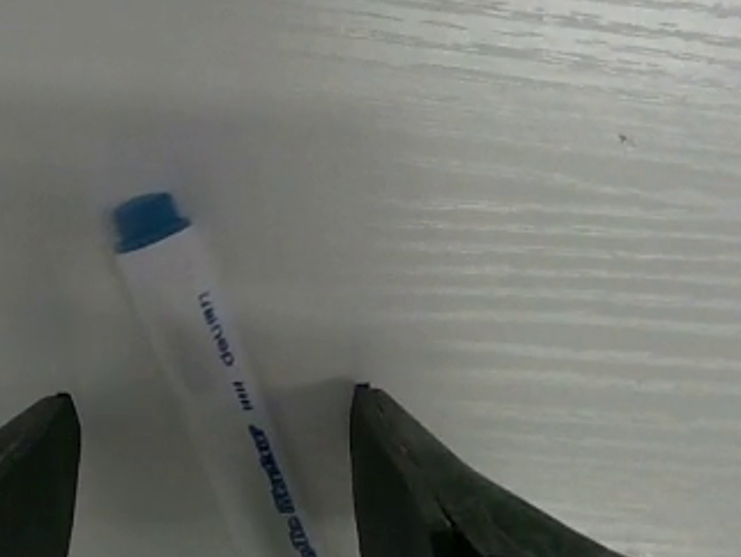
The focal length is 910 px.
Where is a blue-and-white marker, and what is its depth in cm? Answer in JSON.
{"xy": [164, 263], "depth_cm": 14.8}
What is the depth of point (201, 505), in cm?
15.6
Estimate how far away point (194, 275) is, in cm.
14.8
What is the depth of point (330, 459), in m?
0.152
